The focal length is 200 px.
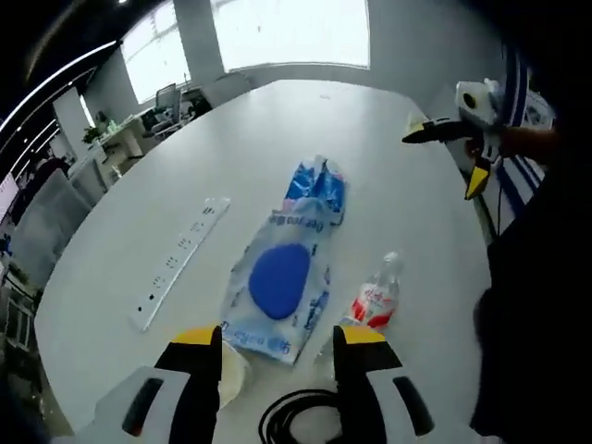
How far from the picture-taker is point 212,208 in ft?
1.244

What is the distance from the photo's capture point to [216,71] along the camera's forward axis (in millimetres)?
1646

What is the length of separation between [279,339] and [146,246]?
341mm

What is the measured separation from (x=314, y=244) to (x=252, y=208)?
0.464 ft

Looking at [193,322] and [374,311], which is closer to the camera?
[374,311]

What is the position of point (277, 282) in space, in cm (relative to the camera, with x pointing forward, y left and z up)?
(26.2, 1.4, -6.6)

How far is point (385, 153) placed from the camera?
1.439ft

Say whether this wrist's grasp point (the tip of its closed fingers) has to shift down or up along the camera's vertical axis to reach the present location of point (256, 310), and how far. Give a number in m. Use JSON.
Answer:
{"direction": "down", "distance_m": 0.050}

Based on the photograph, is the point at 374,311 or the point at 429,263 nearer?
the point at 374,311

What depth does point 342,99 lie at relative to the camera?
73.8 cm

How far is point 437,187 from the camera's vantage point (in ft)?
1.149

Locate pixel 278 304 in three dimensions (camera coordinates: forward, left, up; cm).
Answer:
(24.3, 1.2, -9.2)

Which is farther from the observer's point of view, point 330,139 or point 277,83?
point 277,83

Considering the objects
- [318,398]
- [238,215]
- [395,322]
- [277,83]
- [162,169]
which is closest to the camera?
[318,398]

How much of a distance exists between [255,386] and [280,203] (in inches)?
11.88

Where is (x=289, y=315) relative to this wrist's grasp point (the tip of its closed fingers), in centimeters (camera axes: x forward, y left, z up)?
(11.0, -0.3, -5.4)

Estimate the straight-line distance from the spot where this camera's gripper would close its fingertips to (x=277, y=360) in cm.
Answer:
14.0

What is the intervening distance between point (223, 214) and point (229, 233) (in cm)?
5.3

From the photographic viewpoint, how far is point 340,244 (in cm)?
30.0

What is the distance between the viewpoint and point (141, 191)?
19.40 inches

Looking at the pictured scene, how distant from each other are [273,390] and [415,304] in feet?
0.738

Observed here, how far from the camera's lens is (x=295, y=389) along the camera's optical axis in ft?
0.607

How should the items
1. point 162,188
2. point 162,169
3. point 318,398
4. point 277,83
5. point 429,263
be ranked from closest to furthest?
point 318,398 → point 429,263 → point 162,188 → point 162,169 → point 277,83

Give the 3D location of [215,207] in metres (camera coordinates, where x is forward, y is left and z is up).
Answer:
(0.379, 0.148, 0.053)

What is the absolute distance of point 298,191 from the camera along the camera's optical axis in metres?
0.364

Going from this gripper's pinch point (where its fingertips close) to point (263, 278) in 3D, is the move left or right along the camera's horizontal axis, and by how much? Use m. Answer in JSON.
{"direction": "left", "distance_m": 0.033}

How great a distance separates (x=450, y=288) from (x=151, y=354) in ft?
1.626
